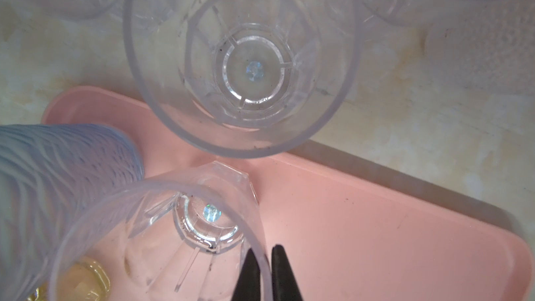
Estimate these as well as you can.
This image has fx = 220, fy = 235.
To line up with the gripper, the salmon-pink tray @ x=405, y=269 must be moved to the left in this image.
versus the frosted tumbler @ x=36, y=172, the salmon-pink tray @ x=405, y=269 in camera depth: farther
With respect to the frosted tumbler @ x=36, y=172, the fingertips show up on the right side of the frame.
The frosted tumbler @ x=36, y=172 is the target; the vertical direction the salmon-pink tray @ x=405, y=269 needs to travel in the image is up.
